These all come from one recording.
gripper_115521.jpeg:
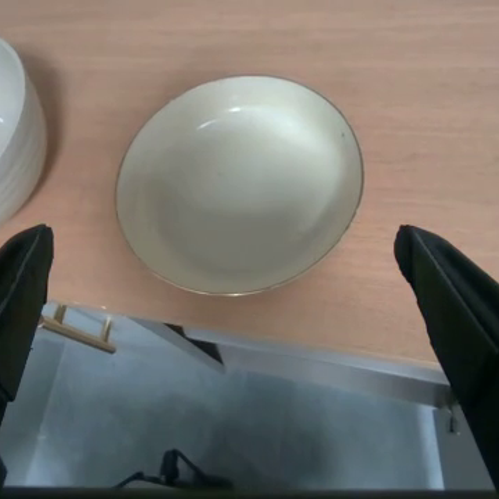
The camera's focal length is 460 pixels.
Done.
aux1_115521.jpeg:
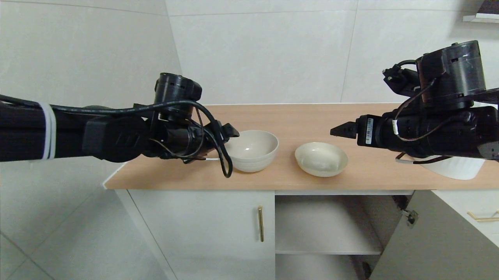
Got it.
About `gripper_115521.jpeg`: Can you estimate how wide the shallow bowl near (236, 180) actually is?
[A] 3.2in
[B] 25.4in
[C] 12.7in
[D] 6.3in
[D] 6.3in
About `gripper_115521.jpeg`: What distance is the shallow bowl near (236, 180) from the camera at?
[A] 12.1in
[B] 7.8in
[A] 12.1in
